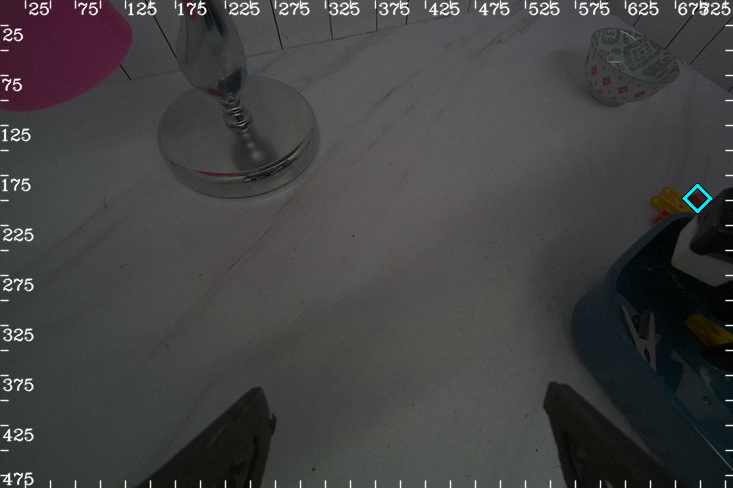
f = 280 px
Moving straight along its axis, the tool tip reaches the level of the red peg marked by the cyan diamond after 239 mm.
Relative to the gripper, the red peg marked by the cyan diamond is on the right.
